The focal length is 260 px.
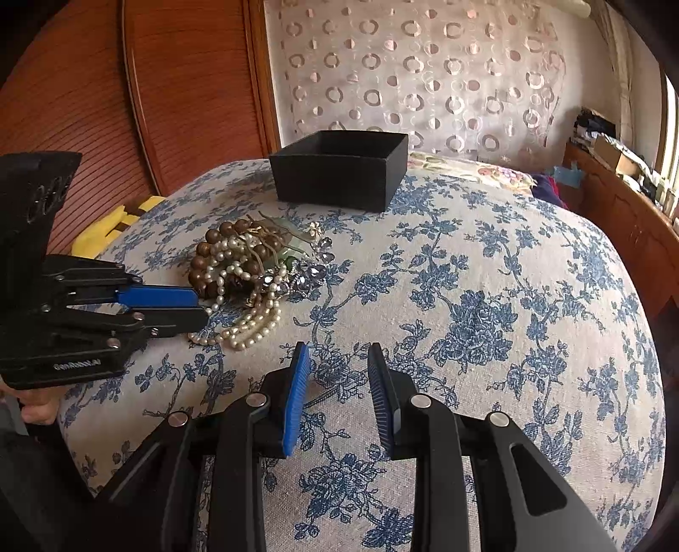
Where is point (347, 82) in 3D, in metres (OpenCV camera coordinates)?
(0.073, -1.608, 1.605)

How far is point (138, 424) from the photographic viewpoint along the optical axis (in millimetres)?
110

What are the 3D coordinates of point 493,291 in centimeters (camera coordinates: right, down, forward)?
(11.3, 0.4, 16.5)

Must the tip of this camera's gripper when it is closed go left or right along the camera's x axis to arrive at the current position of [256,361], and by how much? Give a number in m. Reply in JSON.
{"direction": "left", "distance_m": 0.049}

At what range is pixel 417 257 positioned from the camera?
197 millimetres

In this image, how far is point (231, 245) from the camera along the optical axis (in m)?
0.19

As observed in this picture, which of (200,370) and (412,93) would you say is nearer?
(200,370)

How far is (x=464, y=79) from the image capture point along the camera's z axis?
127.5 cm

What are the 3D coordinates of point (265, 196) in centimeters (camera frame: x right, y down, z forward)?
(-8.9, -11.1, 30.2)

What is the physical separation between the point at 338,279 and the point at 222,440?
14.2 cm

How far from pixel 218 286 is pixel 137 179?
2.939ft

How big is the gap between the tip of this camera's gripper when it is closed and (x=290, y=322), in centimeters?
4.8

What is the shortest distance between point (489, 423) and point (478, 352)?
82 mm

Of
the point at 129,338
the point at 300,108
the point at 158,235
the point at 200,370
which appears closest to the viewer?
the point at 129,338

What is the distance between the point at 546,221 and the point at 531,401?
234 millimetres

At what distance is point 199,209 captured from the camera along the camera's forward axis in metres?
0.30

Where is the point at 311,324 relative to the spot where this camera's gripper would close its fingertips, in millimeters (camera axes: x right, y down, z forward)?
(-17, -13, 31)

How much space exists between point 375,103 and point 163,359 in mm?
2163

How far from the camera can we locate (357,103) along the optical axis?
67.49 inches

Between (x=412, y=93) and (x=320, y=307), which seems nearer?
(x=320, y=307)

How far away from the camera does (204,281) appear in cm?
18.3

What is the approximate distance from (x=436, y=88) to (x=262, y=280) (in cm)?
206.6

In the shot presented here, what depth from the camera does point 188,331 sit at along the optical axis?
143 millimetres

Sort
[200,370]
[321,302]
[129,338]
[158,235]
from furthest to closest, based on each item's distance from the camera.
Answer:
1. [158,235]
2. [321,302]
3. [200,370]
4. [129,338]

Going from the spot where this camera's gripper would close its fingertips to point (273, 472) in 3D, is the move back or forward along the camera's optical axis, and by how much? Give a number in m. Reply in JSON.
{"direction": "back", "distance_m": 0.031}

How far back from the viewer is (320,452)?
0.10 m
